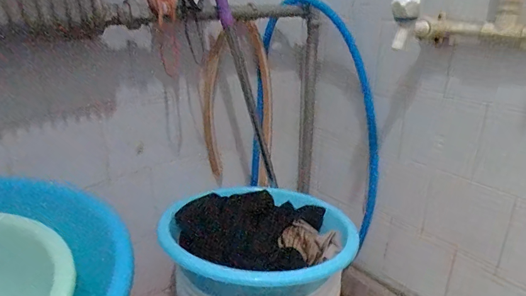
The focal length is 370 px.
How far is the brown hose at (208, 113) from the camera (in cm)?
81.9
